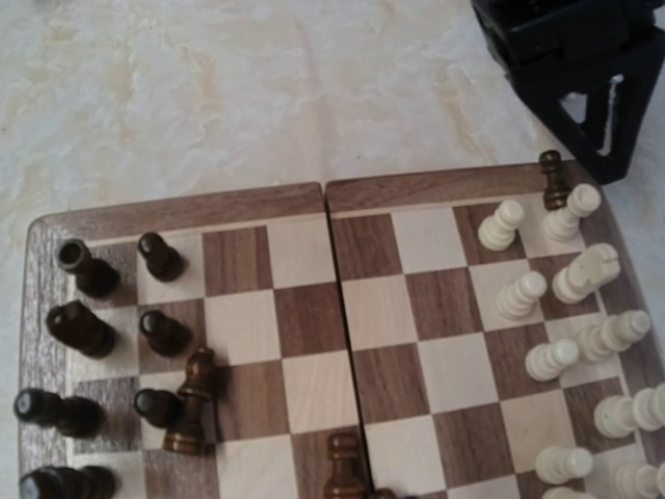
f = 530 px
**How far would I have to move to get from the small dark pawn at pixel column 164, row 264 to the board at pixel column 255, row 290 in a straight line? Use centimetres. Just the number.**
4

